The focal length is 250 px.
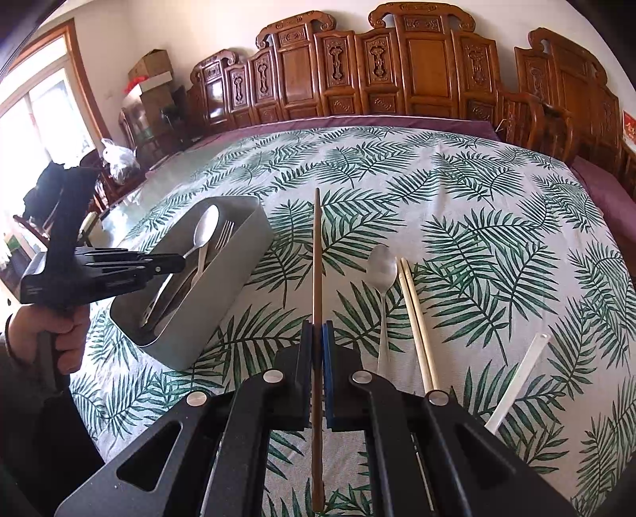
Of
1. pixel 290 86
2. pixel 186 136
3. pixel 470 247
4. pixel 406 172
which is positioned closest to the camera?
pixel 470 247

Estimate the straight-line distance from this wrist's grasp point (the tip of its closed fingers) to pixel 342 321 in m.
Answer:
0.08

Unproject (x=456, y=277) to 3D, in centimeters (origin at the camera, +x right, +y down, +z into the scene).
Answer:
(13.3, 0.9, 20.7)

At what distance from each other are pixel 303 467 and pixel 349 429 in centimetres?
10.9

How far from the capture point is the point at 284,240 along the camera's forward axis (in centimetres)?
29.5

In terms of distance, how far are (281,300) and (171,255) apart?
129 mm

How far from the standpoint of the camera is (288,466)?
0.428ft

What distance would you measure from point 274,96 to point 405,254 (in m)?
1.43

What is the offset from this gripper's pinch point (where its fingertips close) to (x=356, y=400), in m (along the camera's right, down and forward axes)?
(0.012, 0.007, -0.057)

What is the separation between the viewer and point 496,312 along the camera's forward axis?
0.564ft

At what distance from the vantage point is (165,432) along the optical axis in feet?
0.16

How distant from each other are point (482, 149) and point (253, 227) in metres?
0.48

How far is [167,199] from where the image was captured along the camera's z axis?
1.681 feet

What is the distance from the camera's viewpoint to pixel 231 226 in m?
0.31

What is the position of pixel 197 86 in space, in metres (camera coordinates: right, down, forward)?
(-0.921, -1.409, 1.338)

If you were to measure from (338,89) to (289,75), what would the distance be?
319 millimetres

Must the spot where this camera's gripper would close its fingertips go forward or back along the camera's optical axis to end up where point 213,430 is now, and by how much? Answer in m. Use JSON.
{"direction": "back", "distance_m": 0.068}

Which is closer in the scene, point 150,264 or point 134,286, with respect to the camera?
point 134,286

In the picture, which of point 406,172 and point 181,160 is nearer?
point 406,172

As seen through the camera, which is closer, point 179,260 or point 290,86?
point 179,260

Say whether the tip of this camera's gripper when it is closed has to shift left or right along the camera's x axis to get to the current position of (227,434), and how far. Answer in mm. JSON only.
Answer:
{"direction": "left", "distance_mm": 25}

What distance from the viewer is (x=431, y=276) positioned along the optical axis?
0.21 metres

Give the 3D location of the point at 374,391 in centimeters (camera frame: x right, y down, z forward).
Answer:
(1.9, 4.0, 7.1)

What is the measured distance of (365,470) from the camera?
120 mm

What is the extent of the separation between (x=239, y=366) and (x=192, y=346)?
49 mm

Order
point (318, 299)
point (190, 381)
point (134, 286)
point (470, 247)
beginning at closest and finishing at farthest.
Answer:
point (318, 299)
point (134, 286)
point (190, 381)
point (470, 247)

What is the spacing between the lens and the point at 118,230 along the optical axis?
19.53 inches
